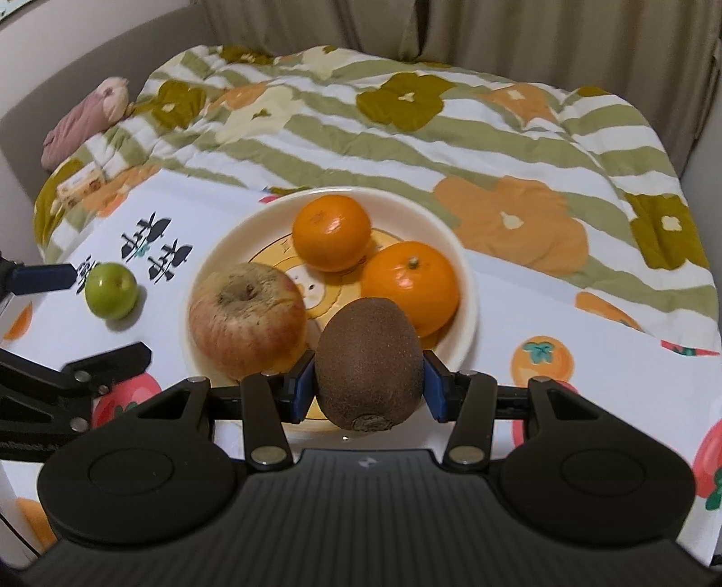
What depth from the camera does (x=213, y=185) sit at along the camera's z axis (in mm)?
371

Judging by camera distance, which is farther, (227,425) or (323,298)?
(323,298)

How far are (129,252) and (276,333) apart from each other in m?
0.26

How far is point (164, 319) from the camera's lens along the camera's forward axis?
248 mm

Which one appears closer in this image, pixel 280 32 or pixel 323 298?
pixel 323 298

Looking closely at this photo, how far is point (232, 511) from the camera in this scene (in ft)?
0.13

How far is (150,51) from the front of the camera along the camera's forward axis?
3.108ft

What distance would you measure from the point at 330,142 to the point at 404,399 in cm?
70.2

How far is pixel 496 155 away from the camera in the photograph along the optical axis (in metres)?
0.60

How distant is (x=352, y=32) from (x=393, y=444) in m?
1.34

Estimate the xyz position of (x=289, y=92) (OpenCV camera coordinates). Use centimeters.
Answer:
(-22.2, -54.3, 86.5)

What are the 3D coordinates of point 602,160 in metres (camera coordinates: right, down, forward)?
(0.576, -0.287, 0.633)

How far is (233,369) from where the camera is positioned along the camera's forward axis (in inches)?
6.55

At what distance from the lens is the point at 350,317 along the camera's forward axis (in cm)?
13.2

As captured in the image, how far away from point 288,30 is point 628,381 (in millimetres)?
1594

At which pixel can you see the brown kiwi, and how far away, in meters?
(369, 361), 0.117 meters

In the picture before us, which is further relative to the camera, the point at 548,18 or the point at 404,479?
the point at 548,18

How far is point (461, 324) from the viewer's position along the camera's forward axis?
0.19 m
